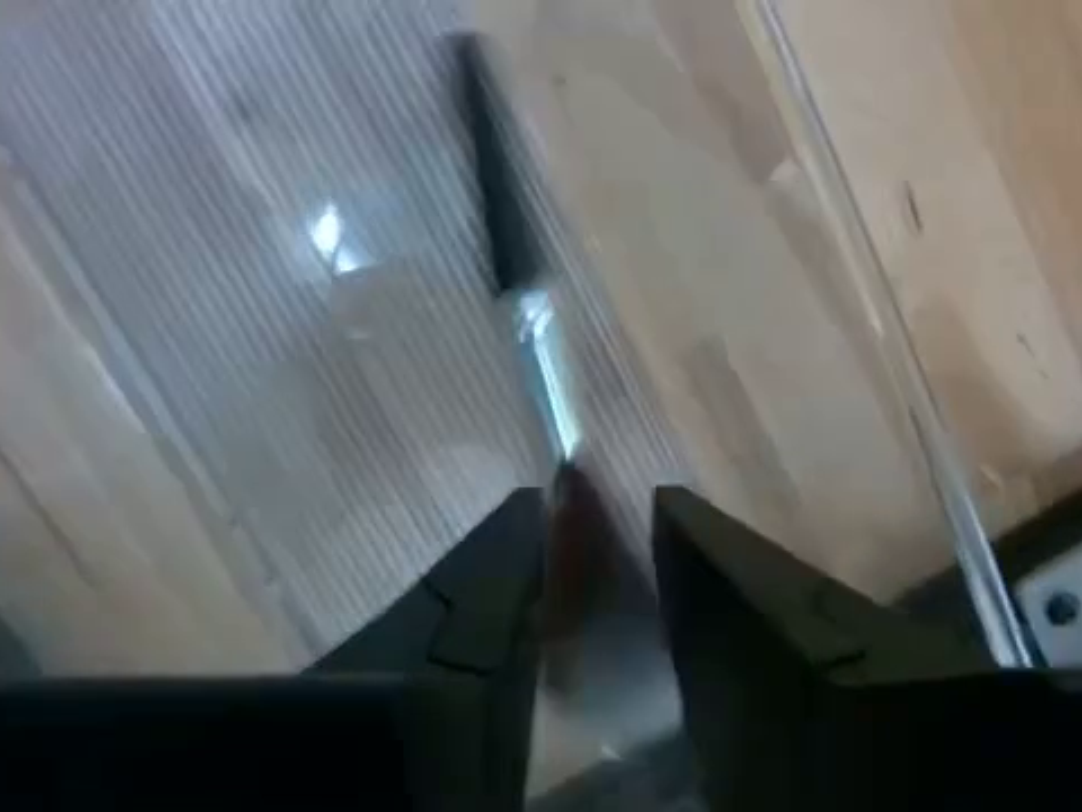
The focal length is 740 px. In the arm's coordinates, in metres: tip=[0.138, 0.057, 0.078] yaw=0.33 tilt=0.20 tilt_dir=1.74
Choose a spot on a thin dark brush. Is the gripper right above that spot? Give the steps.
Thin dark brush: pixel (503, 215)
Spot straight below the gripper: (575, 416)
Gap right in the image ≈ -0.019 m
Gap up in the image ≈ 0.052 m
Image right, in the arm's axes = (cos(yaw), sin(yaw)) = (cos(0.33), sin(0.33)) = (0.946, 0.324)
Image up, in the arm's axes = (-sin(yaw), cos(yaw)) = (-0.324, 0.946)
Move = gap right × image right + gap up × image up = -0.019 × (0.946, 0.324) + 0.052 × (-0.324, 0.946) = (-0.035, 0.043) m
Target = tip + move = (0.138, 0.057) + (-0.035, 0.043) = (0.103, 0.100) m
Length of the move = √((-0.035)² + 0.043²) = 0.055 m
Lined up (within 0.02 m)? 0.055 ≥ 0.02, so no
